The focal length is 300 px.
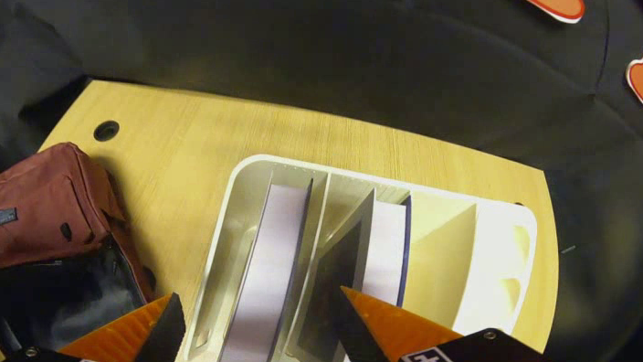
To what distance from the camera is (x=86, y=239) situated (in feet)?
0.71

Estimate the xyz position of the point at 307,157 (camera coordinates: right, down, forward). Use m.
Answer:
(-0.019, -0.038, 0.427)

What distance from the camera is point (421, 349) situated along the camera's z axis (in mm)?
89

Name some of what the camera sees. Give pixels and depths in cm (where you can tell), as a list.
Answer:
- maroon schoolbag (39, 222): 20.6 cm
- wooden bench (181, 135): 41.3 cm
- white bookshelf (226, 236)

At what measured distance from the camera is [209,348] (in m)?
0.27

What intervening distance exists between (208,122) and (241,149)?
0.258 ft

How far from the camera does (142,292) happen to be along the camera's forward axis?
0.23 meters

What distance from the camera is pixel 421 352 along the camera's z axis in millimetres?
81

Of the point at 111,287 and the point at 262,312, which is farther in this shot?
the point at 111,287

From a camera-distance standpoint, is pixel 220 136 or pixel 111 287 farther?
pixel 220 136

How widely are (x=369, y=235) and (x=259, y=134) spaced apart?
0.30 metres

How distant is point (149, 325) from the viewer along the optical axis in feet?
0.31

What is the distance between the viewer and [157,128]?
0.41m

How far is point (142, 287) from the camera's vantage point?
238 millimetres

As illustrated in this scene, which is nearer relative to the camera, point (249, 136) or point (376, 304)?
point (376, 304)

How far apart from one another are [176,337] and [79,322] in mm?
226

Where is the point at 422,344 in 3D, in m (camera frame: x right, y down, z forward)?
(0.043, 0.066, 0.093)

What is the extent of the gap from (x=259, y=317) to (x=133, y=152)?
1.202 feet
